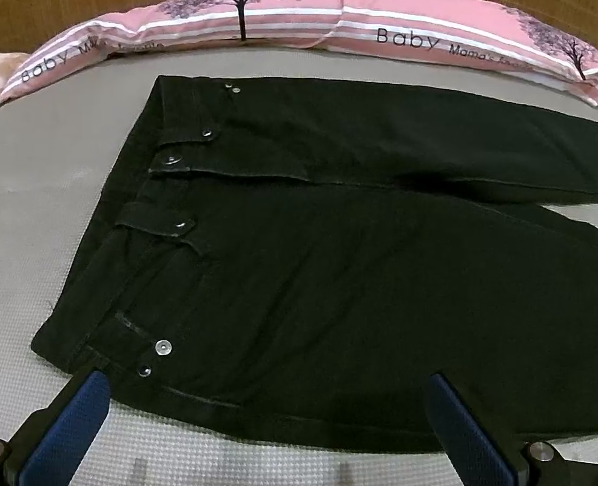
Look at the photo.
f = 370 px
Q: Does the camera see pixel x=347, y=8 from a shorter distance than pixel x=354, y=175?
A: No.
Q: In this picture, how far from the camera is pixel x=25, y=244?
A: 10.6 in.
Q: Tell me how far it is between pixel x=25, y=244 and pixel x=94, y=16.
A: 24.8 in.
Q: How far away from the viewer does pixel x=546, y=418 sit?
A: 7.4 in.
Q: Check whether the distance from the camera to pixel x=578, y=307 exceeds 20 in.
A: No.
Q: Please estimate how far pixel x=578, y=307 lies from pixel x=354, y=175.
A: 8.9 in.
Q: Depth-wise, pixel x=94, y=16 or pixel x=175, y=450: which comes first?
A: Pixel x=175, y=450.
